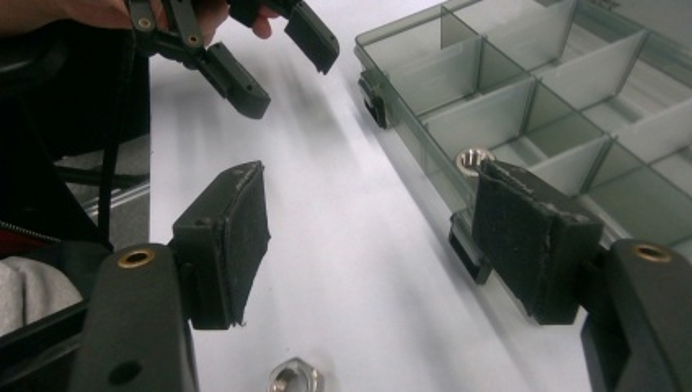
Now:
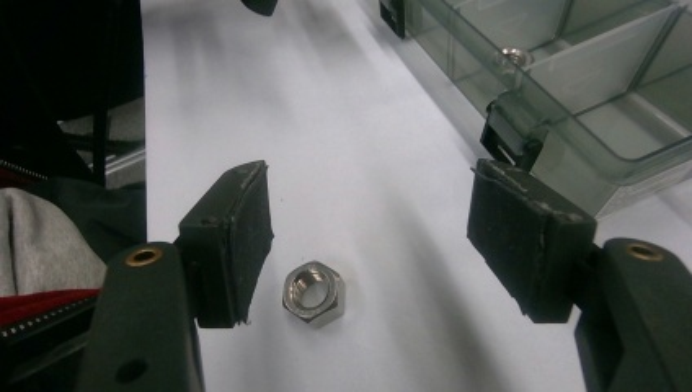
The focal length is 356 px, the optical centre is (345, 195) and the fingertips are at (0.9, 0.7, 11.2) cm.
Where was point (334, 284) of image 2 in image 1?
[312, 382]
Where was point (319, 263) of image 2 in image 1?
[300, 360]
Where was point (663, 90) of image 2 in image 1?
[608, 191]
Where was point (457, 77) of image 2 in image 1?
[430, 171]
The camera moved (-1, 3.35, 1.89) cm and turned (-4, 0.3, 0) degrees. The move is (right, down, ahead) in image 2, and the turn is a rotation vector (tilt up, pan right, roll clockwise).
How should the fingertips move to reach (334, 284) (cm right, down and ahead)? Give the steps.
Same point in image 1: (312, 382)
Lens distortion: small
With the camera's turn undone = (312, 382) rotated by (4, -0.3, 0) degrees = (311, 351)
Shift in y = 351 - 284 = 67 px
Pixels from centre = 351 - 195 = 156 px
Depth = (focal length * move down - pixels from centre * move ahead) / shift = (356 * 3.35 - 156 * 1.89) / 67 = (1192.6 - 294.84) / 67 = 897.76 / 67 = 13.4 cm
Right of the camera = (x - centre x) * depth / focal length = (334 - 345) * 13.4 / 356 = -0.4 cm
Down from the camera = (y - centre y) * depth / focal length = (284 - 195) * 13.4 / 356 = 3.4 cm
Offset = (right, down, depth) - fingertips = (-0.4, 3.4, 13.4) - (0.9, 0.7, 11.2) = (-1.3, 2.7, 2.2) cm
Between the fingers? no
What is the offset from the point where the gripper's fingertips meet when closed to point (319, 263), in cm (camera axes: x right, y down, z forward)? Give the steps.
Same point in image 1: (300, 360)
Lens distortion: small
With the camera's turn undone = (300, 360) rotated by (4, -0.3, 0) degrees = (299, 331)
Shift in y = 331 - 263 = 68 px
Pixels from centre = 331 - 195 = 136 px
Depth = (focal length * move down - pixels from centre * move ahead) / shift = (356 * 3.35 - 136 * 1.89) / 68 = (1192.6 - 257.04) / 68 = 935.56 / 68 = 13.8 cm
Right of the camera = (x - centre x) * depth / focal length = (319 - 345) * 13.8 / 356 = -1.0 cm
Down from the camera = (y - centre y) * depth / focal length = (263 - 195) * 13.8 / 356 = 2.6 cm
Offset = (right, down, depth) - fingertips = (-1.0, 2.6, 13.8) - (0.9, 0.7, 11.2) = (-1.9, 1.9, 2.6) cm
Between the fingers? no
